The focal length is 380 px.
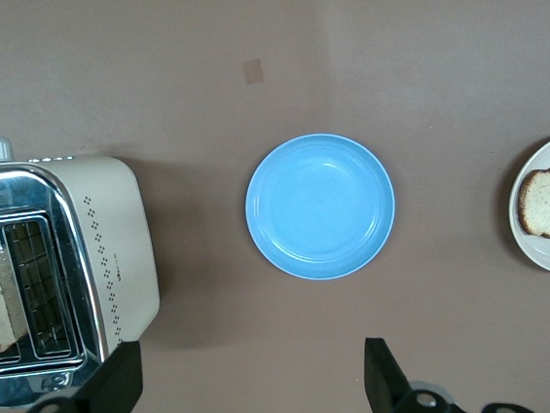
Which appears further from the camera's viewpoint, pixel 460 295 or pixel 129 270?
pixel 460 295

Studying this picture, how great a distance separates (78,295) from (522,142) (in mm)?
569

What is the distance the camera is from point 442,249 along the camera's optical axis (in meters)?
0.53

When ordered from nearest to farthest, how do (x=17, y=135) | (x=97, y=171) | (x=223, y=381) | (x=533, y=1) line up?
1. (x=97, y=171)
2. (x=533, y=1)
3. (x=17, y=135)
4. (x=223, y=381)

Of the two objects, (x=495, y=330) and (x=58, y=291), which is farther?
(x=495, y=330)

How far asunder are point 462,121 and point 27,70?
589 millimetres

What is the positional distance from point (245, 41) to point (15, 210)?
1.085 ft

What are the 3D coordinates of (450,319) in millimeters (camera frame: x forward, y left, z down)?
(549, -258, 167)

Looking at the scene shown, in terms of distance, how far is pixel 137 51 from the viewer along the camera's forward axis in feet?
1.63

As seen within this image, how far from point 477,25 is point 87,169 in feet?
1.67

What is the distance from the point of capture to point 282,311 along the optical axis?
555mm

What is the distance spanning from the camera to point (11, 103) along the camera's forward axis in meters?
0.51

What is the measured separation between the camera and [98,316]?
14.82 inches

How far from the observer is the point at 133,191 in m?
0.49

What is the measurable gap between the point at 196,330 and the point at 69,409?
0.48 metres

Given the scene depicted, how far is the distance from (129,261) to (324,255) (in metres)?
0.25

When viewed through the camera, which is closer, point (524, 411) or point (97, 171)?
point (524, 411)

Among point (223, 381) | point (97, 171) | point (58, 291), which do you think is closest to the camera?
point (58, 291)

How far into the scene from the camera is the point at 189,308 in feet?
1.83

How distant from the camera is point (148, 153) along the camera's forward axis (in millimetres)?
520

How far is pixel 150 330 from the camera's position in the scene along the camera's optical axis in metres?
0.57

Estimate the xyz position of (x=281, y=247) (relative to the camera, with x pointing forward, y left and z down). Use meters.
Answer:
(0.526, -0.010, 0.058)

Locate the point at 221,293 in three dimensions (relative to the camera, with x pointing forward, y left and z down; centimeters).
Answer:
(55.3, 7.8, 12.7)
